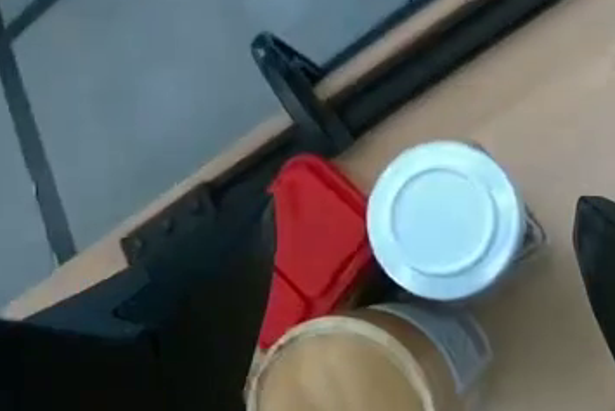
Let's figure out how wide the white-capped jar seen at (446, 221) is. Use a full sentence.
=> The physical width of the white-capped jar seen at (446, 221) comes out to 4.4 cm.
